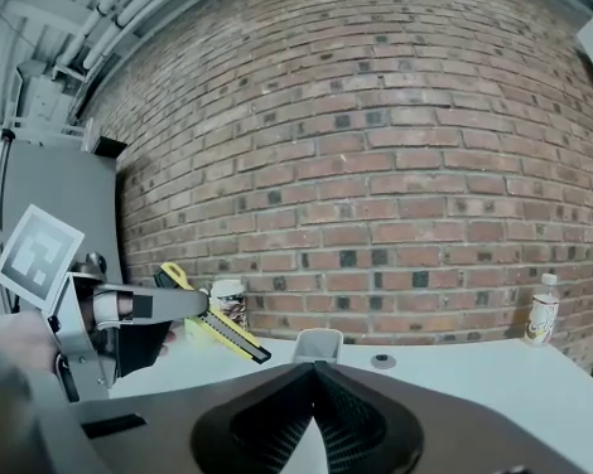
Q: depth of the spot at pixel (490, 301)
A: The camera sees the spot at pixel (490, 301) at a depth of 32.7 centimeters.
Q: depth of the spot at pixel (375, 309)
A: The camera sees the spot at pixel (375, 309) at a depth of 43.0 centimeters.
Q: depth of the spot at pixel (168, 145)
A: The camera sees the spot at pixel (168, 145) at a depth of 66.3 centimeters.
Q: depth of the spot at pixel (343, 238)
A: The camera sees the spot at pixel (343, 238) at a depth of 45.7 centimeters.
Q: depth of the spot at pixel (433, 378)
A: The camera sees the spot at pixel (433, 378) at a depth of 25.1 centimeters.
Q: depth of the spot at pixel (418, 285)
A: The camera sees the spot at pixel (418, 285) at a depth of 39.6 centimeters.
